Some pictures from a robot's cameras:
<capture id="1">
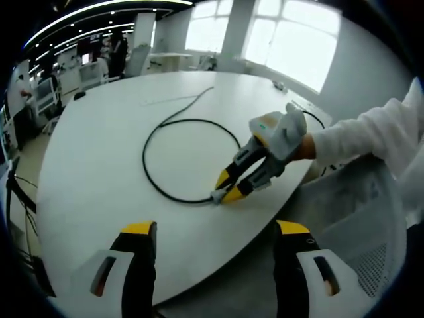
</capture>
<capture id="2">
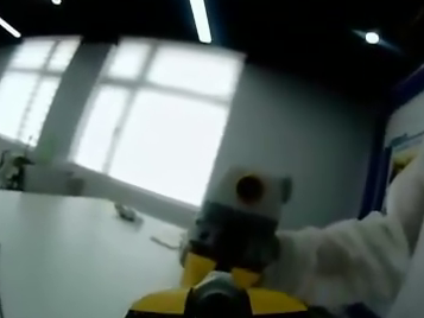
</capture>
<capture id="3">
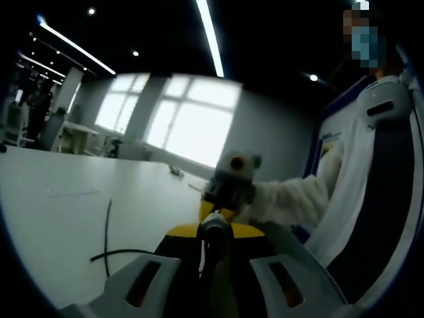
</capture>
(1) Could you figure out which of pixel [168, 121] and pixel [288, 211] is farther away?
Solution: pixel [168, 121]
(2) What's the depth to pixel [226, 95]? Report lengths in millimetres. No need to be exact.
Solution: roughly 2512 millimeters
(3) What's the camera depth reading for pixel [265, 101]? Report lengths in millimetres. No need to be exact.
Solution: roughly 2362 millimeters
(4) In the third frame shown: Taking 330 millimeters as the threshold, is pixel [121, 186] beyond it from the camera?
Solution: yes
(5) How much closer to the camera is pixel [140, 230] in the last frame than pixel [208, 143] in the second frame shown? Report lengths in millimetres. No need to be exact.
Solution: 2137 millimeters
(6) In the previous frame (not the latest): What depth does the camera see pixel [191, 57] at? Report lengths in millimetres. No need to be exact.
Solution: roughly 2709 millimeters
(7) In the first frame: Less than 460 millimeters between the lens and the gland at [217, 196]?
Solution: yes
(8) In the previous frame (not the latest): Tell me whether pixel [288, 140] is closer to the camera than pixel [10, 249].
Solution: no
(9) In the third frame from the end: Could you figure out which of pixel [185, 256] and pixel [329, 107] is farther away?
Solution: pixel [329, 107]
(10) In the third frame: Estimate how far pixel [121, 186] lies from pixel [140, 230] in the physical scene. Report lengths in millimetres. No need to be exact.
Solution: roughly 386 millimeters
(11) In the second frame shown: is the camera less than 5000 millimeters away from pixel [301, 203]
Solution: yes
